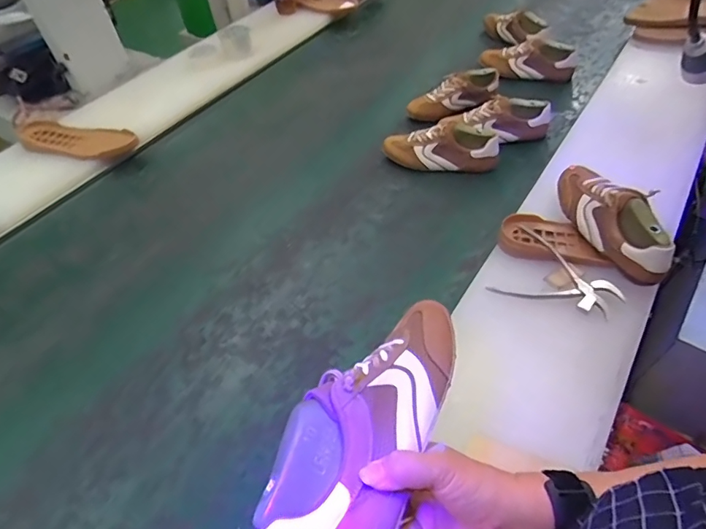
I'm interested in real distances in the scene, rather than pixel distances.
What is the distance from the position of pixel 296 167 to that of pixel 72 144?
21.11 inches

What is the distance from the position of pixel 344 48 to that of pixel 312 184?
78.3 centimetres

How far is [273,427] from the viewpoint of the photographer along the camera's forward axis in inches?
27.48

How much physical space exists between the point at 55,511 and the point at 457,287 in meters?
0.65

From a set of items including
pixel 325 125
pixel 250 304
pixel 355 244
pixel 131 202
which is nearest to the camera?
pixel 250 304

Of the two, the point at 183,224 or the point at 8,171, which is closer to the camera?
the point at 183,224

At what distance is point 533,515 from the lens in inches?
13.18

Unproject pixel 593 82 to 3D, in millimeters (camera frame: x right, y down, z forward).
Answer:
(639, -484, 1235)

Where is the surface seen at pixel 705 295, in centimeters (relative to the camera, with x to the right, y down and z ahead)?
(61.4, 5.3, 81.8)

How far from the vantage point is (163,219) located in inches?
38.68

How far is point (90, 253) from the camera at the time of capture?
0.95 m

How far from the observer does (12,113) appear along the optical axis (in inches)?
52.34

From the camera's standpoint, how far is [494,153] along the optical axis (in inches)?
39.63

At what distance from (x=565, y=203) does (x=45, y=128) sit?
120.1cm

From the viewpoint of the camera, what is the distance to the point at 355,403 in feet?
1.26

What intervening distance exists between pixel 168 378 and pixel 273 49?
1.04 metres

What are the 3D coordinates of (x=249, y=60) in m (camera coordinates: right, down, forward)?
(-0.297, -0.586, 1.368)

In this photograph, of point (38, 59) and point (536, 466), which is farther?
point (38, 59)

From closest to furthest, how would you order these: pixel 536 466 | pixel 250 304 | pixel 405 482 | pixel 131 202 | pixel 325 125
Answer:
pixel 405 482
pixel 536 466
pixel 250 304
pixel 131 202
pixel 325 125

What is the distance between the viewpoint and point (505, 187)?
100.0cm

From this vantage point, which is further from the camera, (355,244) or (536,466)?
(355,244)

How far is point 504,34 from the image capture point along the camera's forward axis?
1.44 meters

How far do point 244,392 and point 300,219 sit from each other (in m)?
0.36
